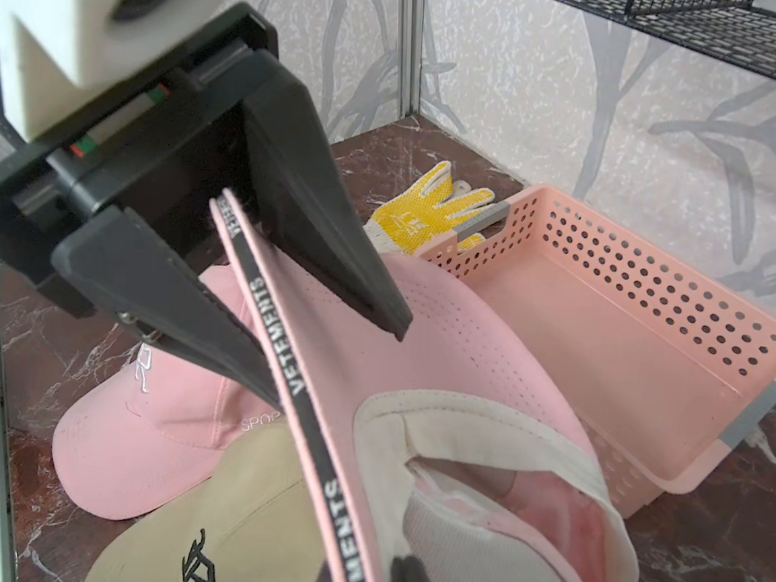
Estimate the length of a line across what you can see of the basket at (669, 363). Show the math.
Physical size ~ 31.1 cm
Opposite edges: (526, 189), (731, 448)
Size in pixels = sqrt((731 - 526)**2 + (448 - 189)**2) = 330 px
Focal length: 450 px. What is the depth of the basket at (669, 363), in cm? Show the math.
Distance = focal length * physical size / size in pixels = 450 * 31.1 / 330 = 42.4 cm
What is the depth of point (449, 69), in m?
0.78
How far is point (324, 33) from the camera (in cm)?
73.9
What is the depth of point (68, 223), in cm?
12.8
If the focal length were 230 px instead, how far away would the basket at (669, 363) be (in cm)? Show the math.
Distance = focal length * physical size / size in pixels = 230 * 31.1 / 330 = 21.7 cm
